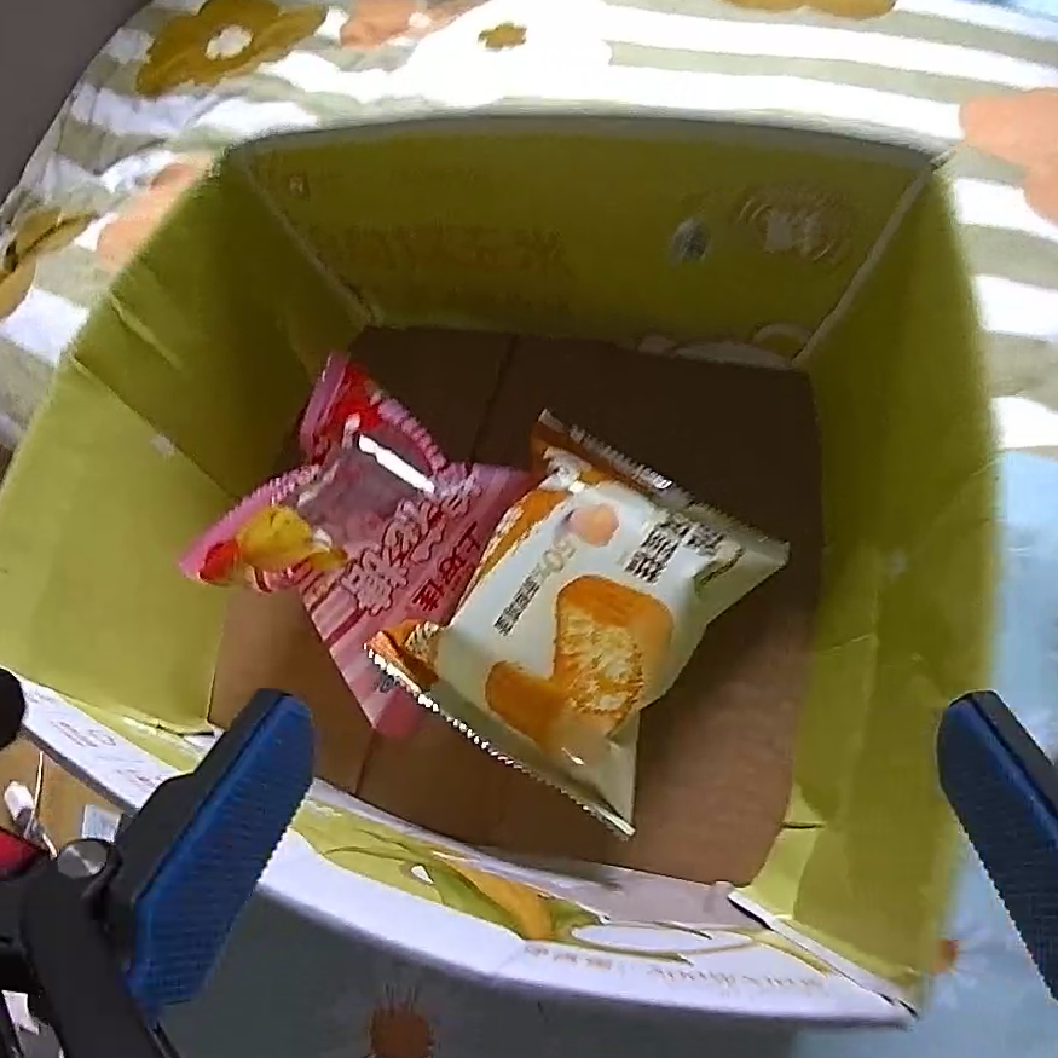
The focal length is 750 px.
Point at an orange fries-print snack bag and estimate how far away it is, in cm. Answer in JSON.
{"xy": [595, 593], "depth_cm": 21.6}
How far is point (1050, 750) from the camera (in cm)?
22.1
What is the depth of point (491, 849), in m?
0.23
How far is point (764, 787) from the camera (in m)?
0.23
